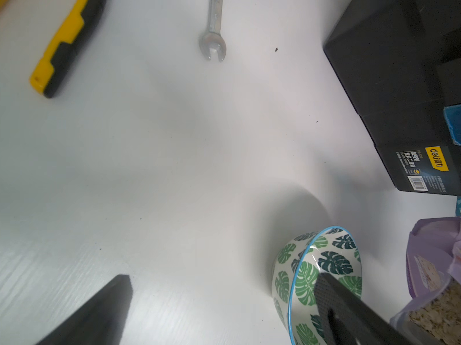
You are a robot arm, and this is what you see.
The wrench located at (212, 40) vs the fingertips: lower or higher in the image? Higher
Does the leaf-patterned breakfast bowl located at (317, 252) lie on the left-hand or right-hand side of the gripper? Right
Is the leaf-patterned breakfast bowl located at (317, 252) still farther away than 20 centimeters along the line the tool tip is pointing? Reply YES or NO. NO
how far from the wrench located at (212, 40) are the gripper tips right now 19.2 centimeters
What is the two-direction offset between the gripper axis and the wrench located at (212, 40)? Left 1.0 centimeters, up 11.0 centimeters
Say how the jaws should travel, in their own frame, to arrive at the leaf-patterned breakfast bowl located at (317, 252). Right 11.8 centimeters, down 10.3 centimeters, forward 10.8 centimeters
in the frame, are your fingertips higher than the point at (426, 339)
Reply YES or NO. YES
